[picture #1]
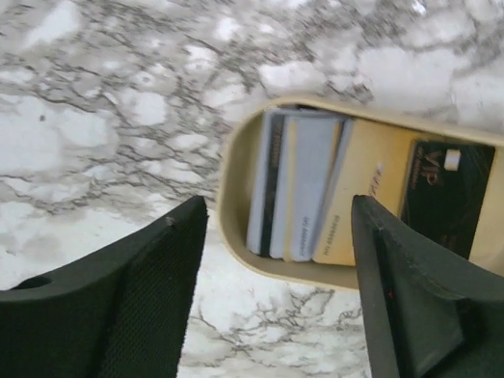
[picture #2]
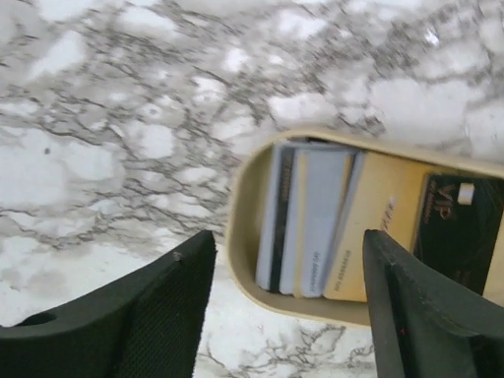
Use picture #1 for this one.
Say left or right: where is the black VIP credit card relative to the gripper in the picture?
right
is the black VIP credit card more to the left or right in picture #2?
right
